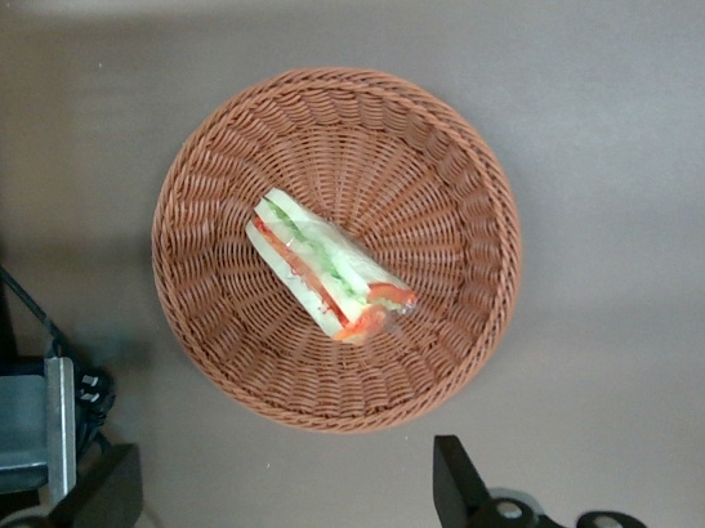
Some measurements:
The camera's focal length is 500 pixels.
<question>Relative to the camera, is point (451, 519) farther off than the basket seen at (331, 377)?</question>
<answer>no</answer>
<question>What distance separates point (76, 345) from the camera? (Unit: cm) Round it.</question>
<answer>49 centimetres</answer>
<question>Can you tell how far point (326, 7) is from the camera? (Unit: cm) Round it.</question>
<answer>41 centimetres</answer>
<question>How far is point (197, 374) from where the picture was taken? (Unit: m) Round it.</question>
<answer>0.48 metres</answer>
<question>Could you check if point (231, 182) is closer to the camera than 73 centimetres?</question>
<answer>yes</answer>
